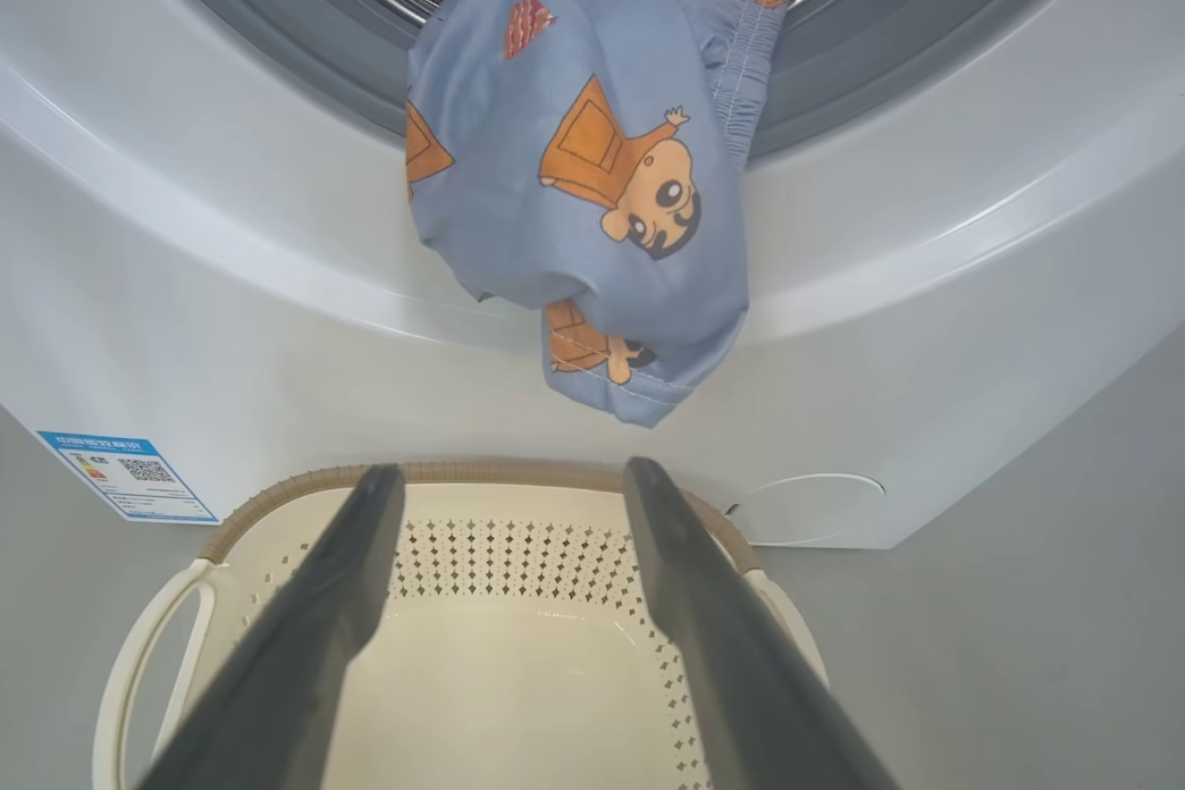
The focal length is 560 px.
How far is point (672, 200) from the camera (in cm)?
14.6
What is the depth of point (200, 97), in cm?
18.3
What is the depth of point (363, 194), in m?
0.211
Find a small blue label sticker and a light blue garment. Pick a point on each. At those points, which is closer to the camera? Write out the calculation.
Small blue label sticker: at (124, 468), depth: about 33.8 cm
Light blue garment: at (572, 199), depth: about 13.8 cm
Comparison: 13.8 < 33.8
Closer to the camera: light blue garment
